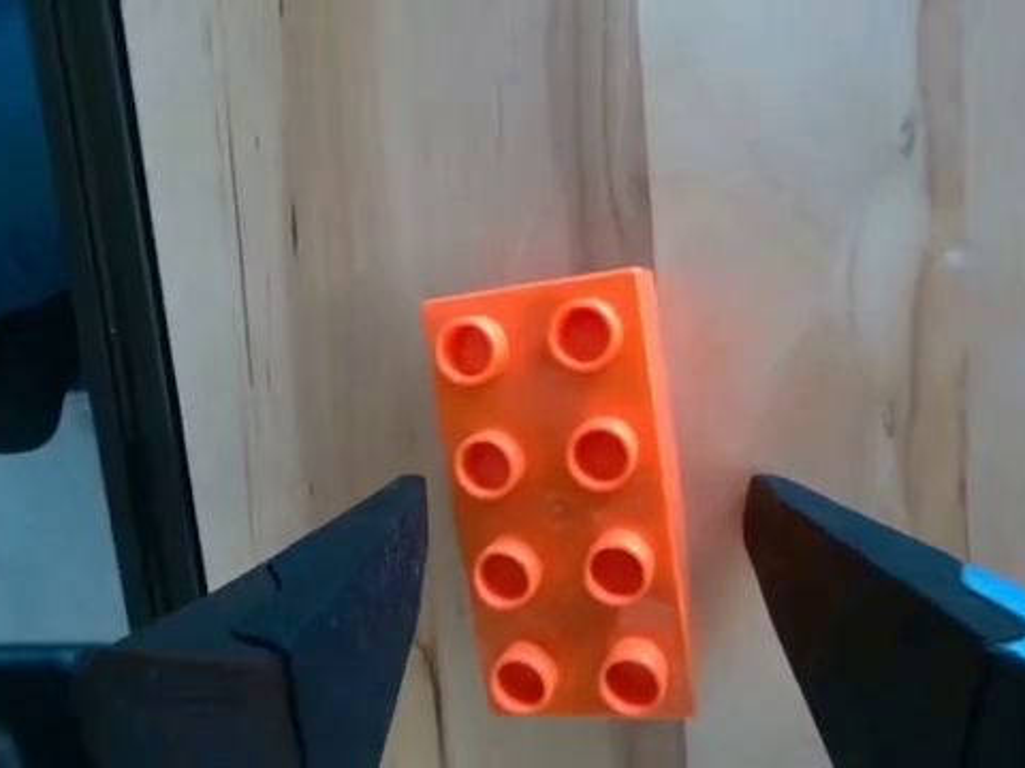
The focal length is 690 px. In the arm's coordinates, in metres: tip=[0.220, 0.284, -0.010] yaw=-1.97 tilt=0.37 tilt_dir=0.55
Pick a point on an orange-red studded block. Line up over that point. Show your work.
Orange-red studded block: at (547, 355)
Where the gripper would land: (602, 503)
Gap right in the image ≈ -0.004 m
Gap up in the image ≈ 0.025 m
Image right, in the arm's axes = (cos(yaw), sin(yaw)) = (cos(-1.97), sin(-1.97)) = (-0.389, -0.921)
Image up, in the arm's axes = (-sin(yaw), cos(yaw)) = (0.921, -0.389)
Move = gap right · image right + gap up · image up = -0.004 · (-0.389, -0.921) + 0.025 · (0.921, -0.389) = (0.025, -0.006) m
Goal = tip + move = (0.220, 0.284) + (0.025, -0.006) = (0.245, 0.278) m
Distance to move = √(0.025² + (-0.006)²) = 0.026 m
Already lined up (within 0.02 m)? 0.026 ≥ 0.02, so no
